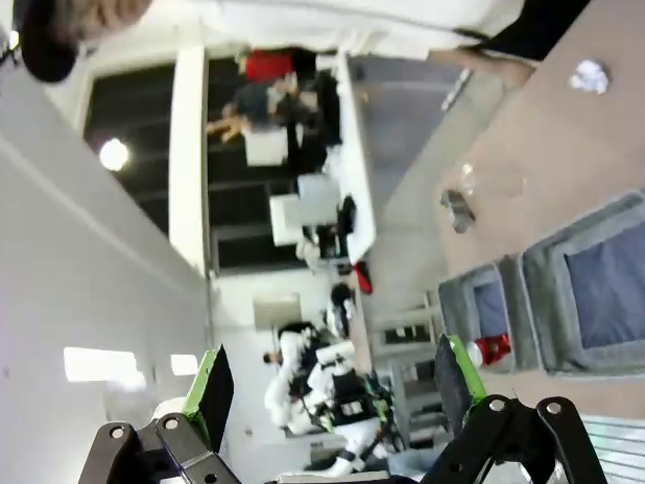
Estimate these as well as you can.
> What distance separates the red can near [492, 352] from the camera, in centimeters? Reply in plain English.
The depth is 65 cm.
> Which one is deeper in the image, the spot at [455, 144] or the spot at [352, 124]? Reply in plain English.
The farther one is the spot at [455, 144].
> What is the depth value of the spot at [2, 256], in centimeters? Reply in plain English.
About 141 cm from the camera.
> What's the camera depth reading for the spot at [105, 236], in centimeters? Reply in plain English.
Estimated at 273 cm.
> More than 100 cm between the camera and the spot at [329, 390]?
Nope
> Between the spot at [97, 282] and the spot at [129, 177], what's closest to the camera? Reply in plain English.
The spot at [97, 282], I think.
